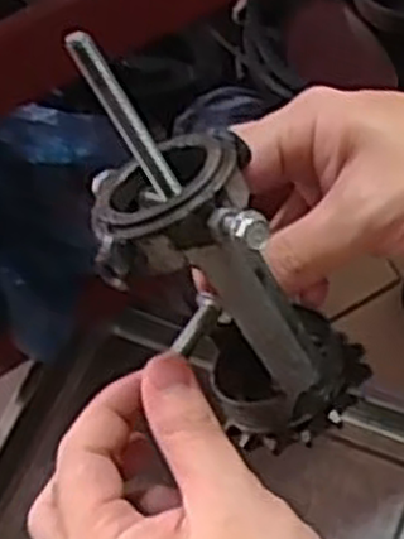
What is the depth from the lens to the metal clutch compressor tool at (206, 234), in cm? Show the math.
Edge pixels: (74, 33), (304, 441)
Real span across the line of sight ≈ 15.0 cm
Apparent span = √((304 - 74)² + (441 - 33)²) = 468 px
Focal length ≈ 990 px
Distance from the camera = focal length · real span / apparent span = 990 · 15.0 / 468 = 31.7 cm
